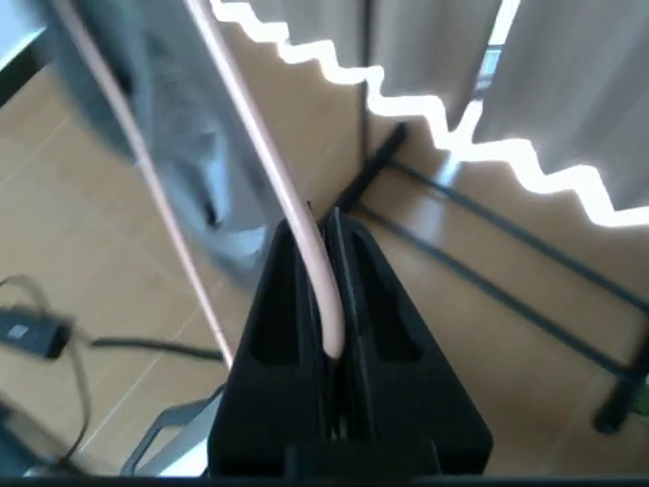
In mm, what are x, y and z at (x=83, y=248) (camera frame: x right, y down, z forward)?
(-699, 14, 1217)

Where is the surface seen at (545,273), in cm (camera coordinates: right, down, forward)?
(51.6, 7.1, 106.1)

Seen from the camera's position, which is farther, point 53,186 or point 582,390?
point 53,186

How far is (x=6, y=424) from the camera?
13.96 inches

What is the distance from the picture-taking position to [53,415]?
3.505ft

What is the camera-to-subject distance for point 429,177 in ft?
3.927

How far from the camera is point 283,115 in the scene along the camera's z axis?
133.4cm

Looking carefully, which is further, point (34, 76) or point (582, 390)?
point (34, 76)

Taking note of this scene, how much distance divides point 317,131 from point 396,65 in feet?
0.953

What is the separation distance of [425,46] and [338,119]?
0.333 m

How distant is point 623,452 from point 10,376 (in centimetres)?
146.3

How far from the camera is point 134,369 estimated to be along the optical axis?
1.097 metres

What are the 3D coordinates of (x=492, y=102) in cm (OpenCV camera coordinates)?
(38.7, -32.5, 103.7)

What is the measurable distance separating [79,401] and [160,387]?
0.225 m

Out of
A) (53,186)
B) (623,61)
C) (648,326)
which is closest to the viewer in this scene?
(623,61)

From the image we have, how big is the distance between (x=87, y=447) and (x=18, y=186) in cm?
82.7

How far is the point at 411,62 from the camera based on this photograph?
1.117 m

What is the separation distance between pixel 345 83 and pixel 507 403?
3.186 feet

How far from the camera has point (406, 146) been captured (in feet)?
4.076

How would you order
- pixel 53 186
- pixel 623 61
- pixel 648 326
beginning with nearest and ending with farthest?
pixel 623 61 → pixel 648 326 → pixel 53 186

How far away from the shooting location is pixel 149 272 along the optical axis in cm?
117.7

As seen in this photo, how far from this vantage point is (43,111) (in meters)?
1.379

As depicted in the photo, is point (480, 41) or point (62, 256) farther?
point (62, 256)
